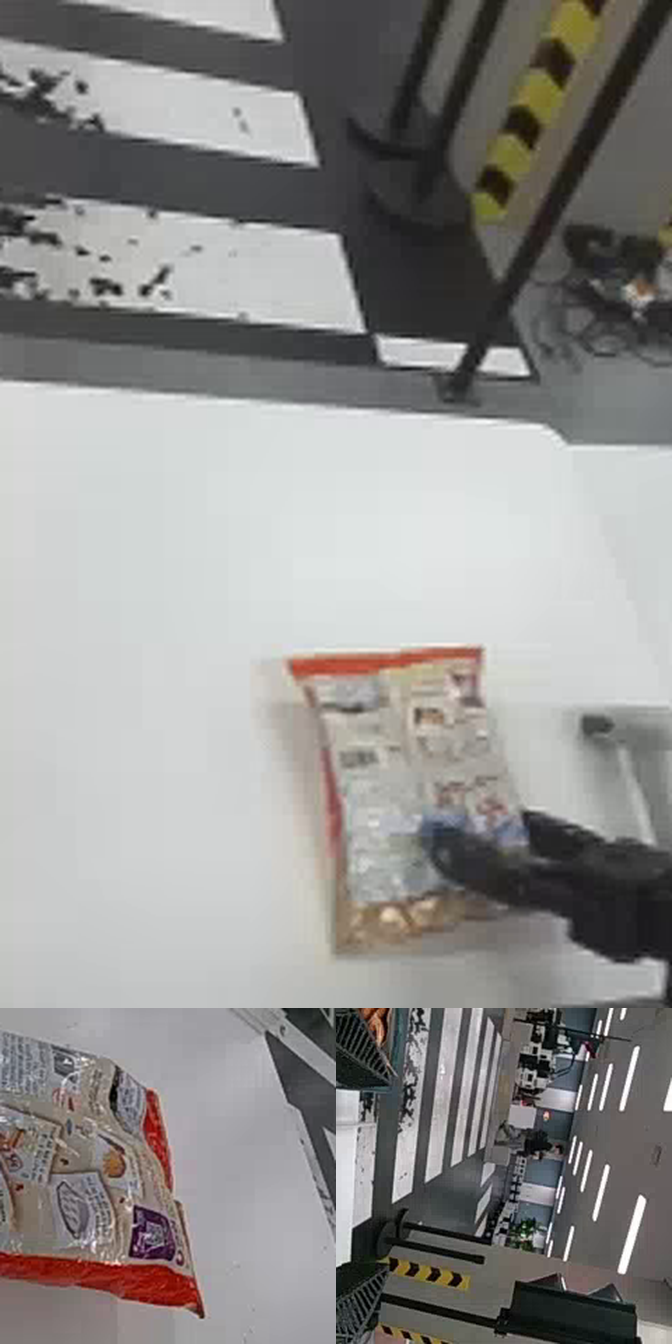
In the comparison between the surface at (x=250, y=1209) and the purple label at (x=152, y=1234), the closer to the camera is the purple label at (x=152, y=1234).
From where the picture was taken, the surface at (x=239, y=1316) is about 32.0cm away.
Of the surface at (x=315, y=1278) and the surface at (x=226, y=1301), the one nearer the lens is the surface at (x=226, y=1301).
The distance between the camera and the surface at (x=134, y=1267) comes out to 18.8cm.
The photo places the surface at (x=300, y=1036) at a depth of 427.4cm.
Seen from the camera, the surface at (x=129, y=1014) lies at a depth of 41.1cm.
